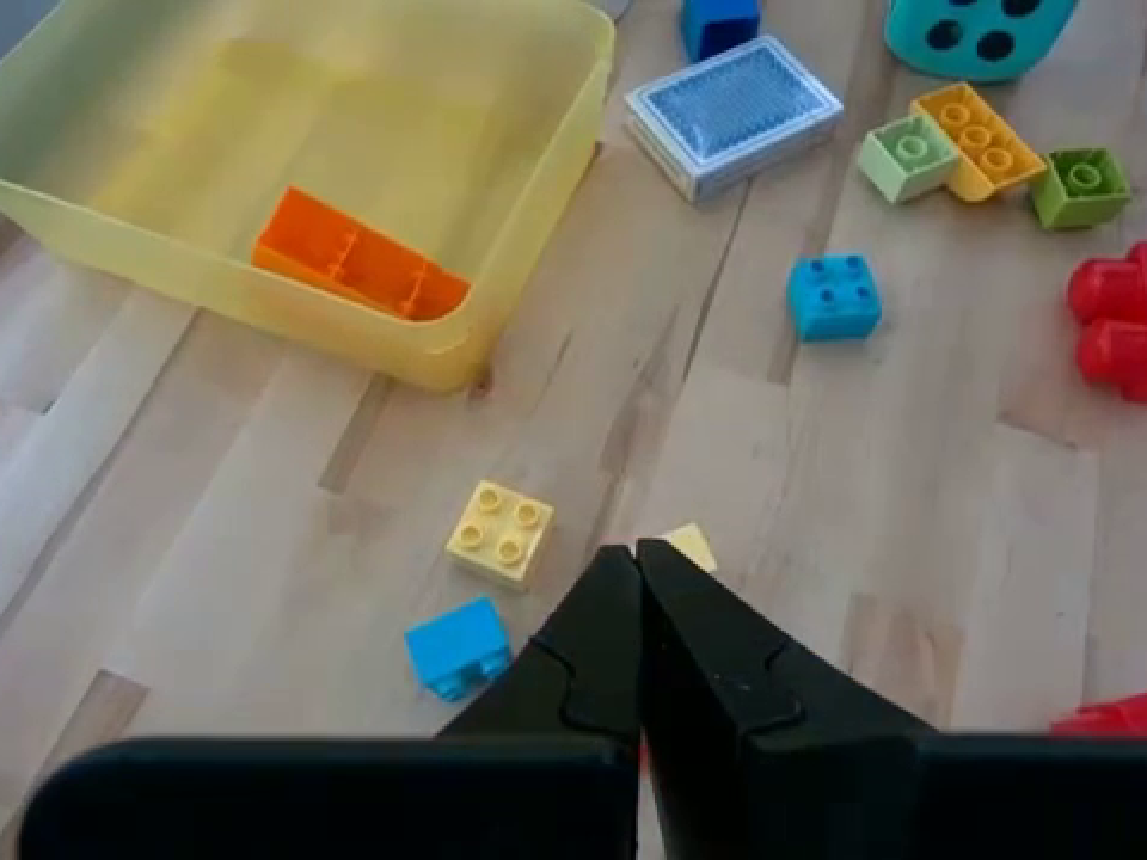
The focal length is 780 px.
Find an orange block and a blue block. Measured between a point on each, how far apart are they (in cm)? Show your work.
Orange block: at (321, 249), depth ≈ 31.1 cm
Blue block: at (457, 643), depth ≈ 26.5 cm
Offset across the image ≈ 15.9 cm
Depth offset = 31.1 - 26.5 = 4.6 cm
Total distance = sqrt(offset across the image^2 + depth offset^2) = sqrt(15.9^2 + 4.6^2) = 16.6 cm
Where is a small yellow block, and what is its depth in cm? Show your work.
Location: (495, 541)
Edges: (483, 574), (516, 492)
Apparent size = sqrt((516 - 483)^2 + (574 - 492)^2) = 88 px
True size ≈ 3.4 cm
Distance from the camera = focal length * true size / apparent size = 780 * 3.4 / 88 = 30.1 cm
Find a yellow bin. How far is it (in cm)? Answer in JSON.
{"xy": [166, 108], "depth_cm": 42.0}
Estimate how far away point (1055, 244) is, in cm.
37.0
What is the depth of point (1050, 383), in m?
0.338
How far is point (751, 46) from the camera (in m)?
0.405
